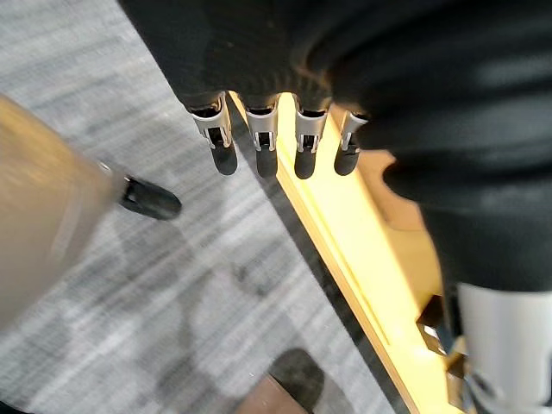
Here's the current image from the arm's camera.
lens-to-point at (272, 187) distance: 69.6 centimetres
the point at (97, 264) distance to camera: 50.3 centimetres
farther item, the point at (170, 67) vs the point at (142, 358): the point at (142, 358)
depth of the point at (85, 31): 53.0 centimetres
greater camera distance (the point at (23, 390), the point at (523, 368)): the point at (23, 390)
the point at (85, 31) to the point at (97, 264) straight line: 47.3 centimetres
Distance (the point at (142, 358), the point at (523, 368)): 62.2 centimetres
